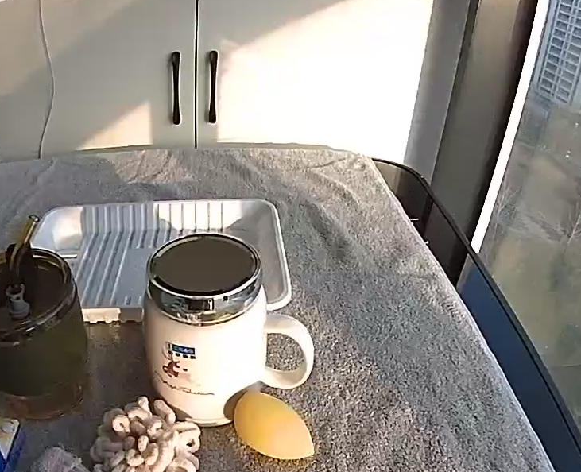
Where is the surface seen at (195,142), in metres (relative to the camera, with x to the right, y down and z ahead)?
(-0.168, -0.173, 0.864)

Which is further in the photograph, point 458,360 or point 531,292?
point 531,292

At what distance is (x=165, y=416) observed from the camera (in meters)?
0.315

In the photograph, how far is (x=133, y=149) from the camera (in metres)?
0.851

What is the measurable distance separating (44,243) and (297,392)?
333 mm

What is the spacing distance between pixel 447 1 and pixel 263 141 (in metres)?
0.425

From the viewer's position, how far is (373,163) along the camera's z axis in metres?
0.789

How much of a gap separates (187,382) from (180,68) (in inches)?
24.55

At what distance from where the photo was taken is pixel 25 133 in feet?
2.599

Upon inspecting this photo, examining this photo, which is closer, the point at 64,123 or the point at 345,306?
the point at 345,306

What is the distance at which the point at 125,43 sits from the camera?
0.746 metres

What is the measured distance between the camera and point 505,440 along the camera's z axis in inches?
13.41

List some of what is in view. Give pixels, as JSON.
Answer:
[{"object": "white tray", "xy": [171, 229]}]

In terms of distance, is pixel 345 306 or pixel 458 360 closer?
pixel 458 360

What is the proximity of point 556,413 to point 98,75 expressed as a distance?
2.682ft

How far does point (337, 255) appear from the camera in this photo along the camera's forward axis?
543 mm

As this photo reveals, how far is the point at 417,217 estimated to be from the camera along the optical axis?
70.7cm

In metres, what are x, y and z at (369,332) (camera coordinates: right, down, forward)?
(0.073, 0.088, 0.441)
